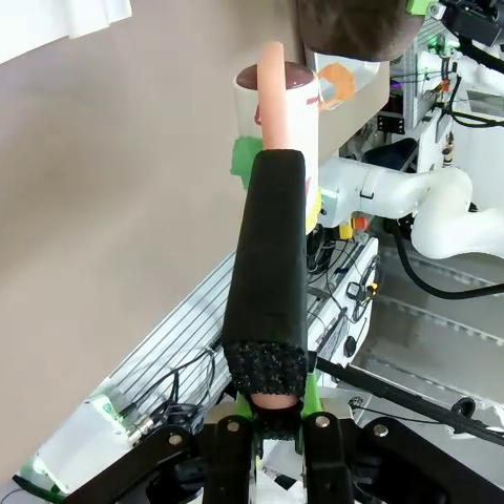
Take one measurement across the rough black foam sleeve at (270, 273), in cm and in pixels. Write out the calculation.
Physical span: about 1.8 cm
Edges: (233, 273), (306, 273)
Apparent span = 306 - 233 = 73 px
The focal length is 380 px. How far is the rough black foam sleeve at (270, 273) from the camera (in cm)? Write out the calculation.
Depth = focal length * physical span / apparent span = 380 * 1.8 / 73 = 9.4 cm
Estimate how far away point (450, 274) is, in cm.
345.1
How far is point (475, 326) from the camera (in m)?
2.931
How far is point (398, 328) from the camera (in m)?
3.131
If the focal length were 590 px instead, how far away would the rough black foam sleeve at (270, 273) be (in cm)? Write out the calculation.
Depth = focal length * physical span / apparent span = 590 * 1.8 / 73 = 14.5 cm
